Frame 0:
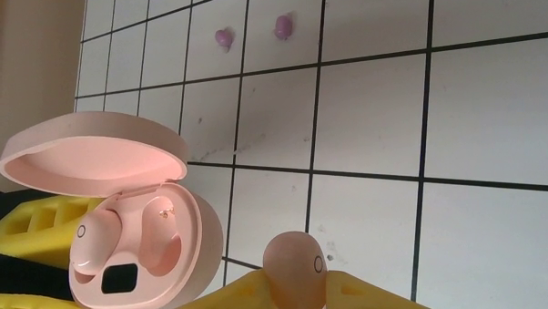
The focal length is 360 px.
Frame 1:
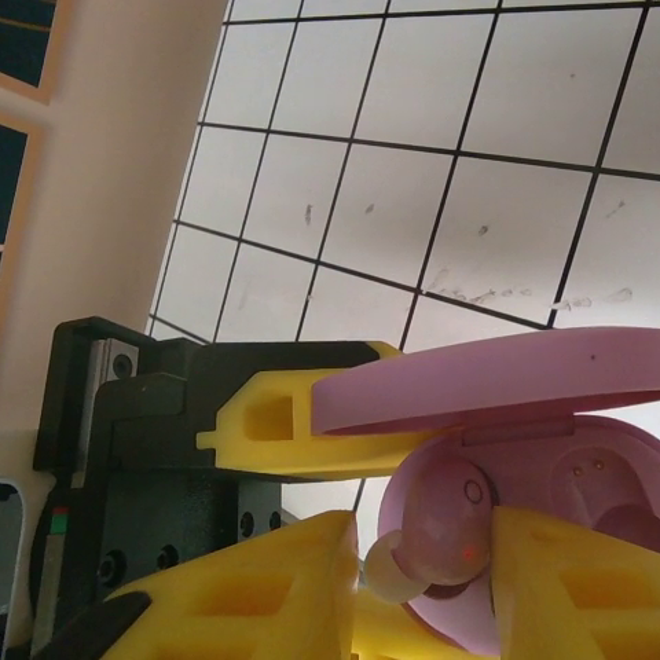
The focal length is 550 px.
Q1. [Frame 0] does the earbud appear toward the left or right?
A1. left

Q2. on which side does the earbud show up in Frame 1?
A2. right

